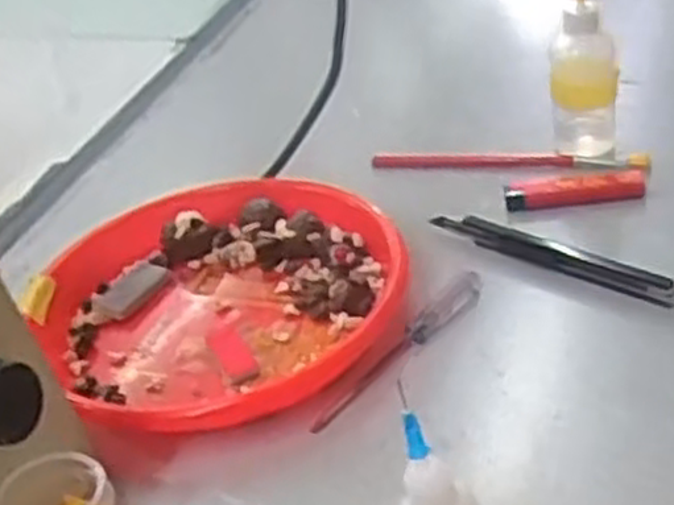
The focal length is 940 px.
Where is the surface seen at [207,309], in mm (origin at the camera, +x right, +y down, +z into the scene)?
(-62, 30, 502)

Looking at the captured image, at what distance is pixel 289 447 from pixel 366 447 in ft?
0.118

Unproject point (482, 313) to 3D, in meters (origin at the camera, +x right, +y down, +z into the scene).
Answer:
(0.072, 0.030, 0.468)

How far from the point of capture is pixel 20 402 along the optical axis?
35.1cm

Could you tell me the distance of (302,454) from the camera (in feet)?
1.352

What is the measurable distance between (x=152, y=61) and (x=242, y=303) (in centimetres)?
36.6

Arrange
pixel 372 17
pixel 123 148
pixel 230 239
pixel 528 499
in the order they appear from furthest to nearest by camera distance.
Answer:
pixel 372 17
pixel 123 148
pixel 230 239
pixel 528 499

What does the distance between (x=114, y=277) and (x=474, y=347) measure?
0.662 ft

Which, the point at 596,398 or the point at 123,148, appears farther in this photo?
the point at 123,148

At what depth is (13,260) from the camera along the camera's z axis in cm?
58.9

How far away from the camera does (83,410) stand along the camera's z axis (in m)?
0.426

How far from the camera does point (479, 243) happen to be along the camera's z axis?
51.1 cm

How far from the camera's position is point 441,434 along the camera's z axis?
40.5cm

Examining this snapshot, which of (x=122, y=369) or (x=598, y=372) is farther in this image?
(x=122, y=369)

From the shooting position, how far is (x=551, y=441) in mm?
385

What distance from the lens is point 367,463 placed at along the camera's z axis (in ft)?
1.294

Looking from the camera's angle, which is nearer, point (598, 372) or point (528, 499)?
point (528, 499)

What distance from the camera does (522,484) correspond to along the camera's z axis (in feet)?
1.205

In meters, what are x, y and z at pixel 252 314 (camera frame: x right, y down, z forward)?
(-0.040, 0.032, 0.495)

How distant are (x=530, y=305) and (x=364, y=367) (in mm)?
96

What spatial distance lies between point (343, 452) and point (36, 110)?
511mm

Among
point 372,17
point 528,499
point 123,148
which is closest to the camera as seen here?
point 528,499

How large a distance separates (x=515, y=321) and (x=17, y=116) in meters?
0.506
